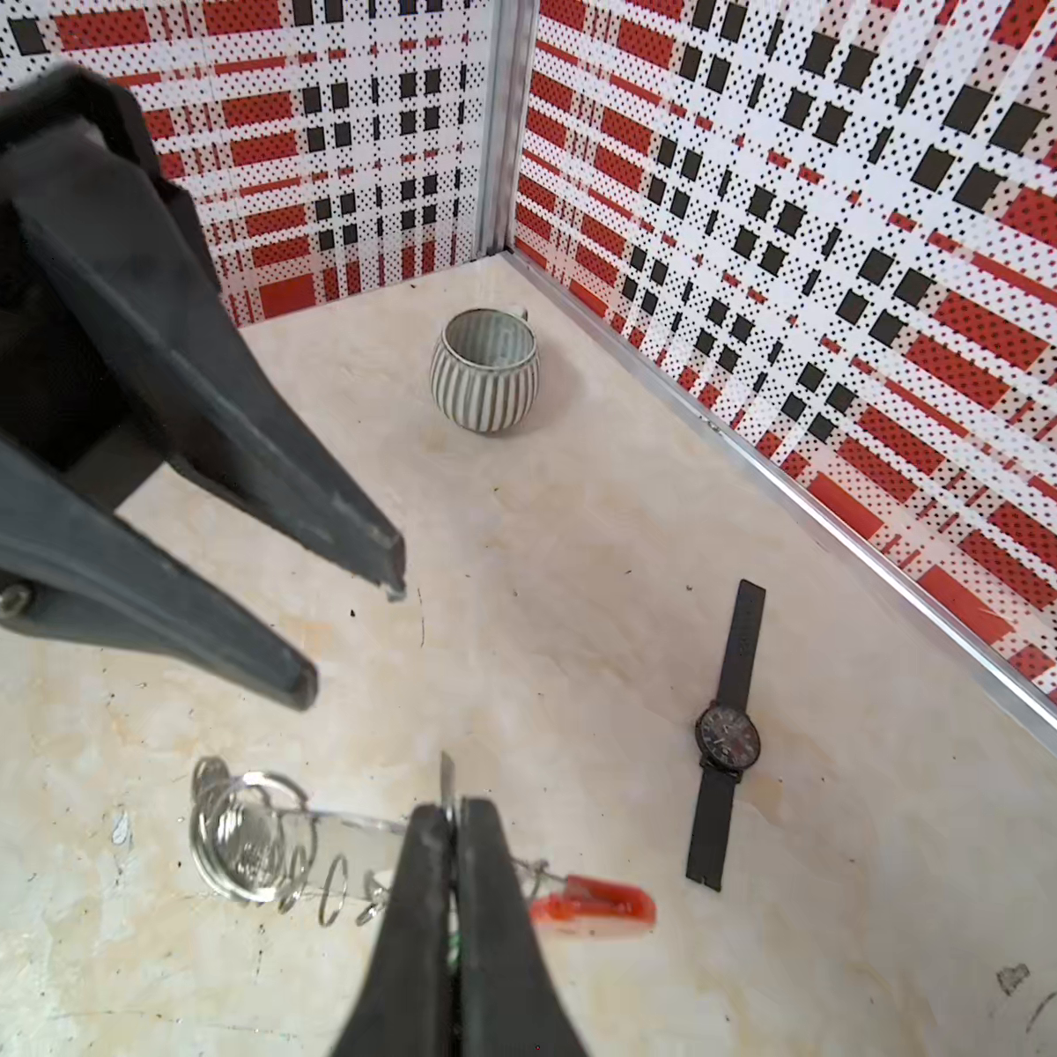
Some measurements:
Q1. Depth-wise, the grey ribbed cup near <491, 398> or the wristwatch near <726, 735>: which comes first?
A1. The wristwatch

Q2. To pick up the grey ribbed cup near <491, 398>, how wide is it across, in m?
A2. 0.09 m

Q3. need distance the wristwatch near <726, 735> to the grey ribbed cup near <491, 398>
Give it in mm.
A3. 304 mm

